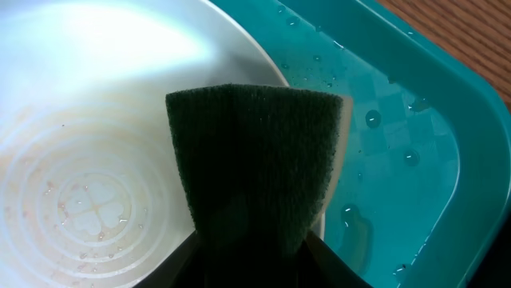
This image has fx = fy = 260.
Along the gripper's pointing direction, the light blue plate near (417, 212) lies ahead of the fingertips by 0.030 metres.
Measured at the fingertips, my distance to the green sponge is 0.043 metres.
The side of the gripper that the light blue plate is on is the right.
